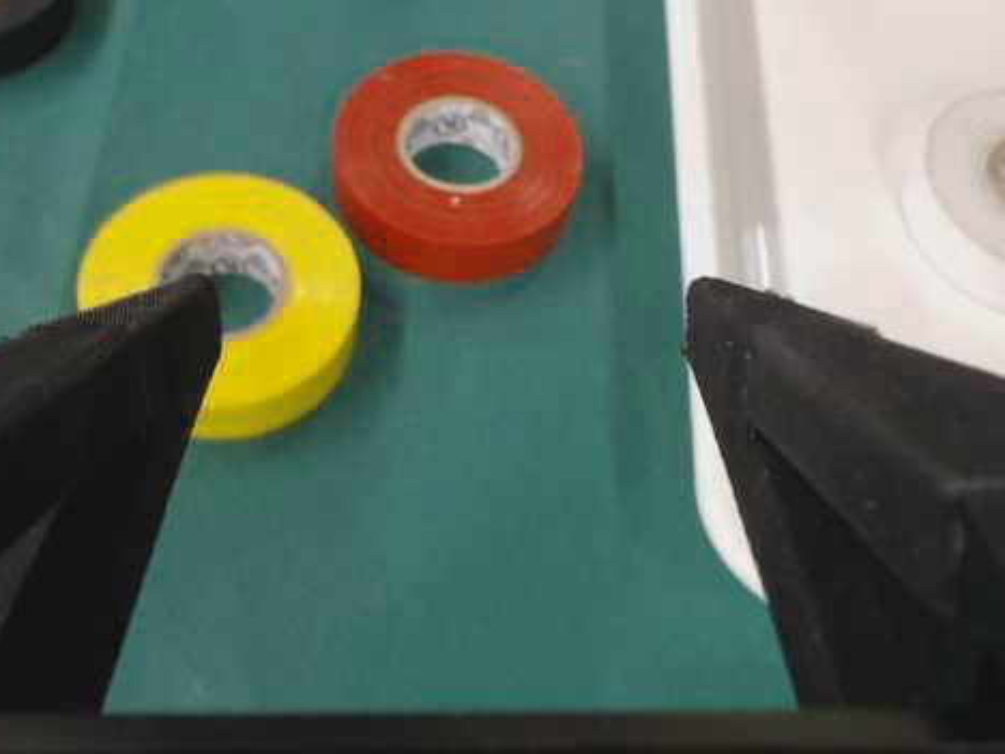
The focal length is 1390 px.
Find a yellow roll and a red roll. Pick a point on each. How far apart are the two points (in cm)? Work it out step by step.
Yellow roll: pixel (248, 226), depth ≈ 37.3 cm
Red roll: pixel (439, 228), depth ≈ 38.0 cm
Offset across the image ≈ 5.1 cm
Depth offset = 38.0 − 37.3 = 0.7 cm
Distance = √(offset across the image² + depth offset²) = √(5.1² + 0.7²) = 5.1 cm
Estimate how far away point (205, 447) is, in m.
0.352
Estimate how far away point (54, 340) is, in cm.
12.4
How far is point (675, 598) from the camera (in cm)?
34.4
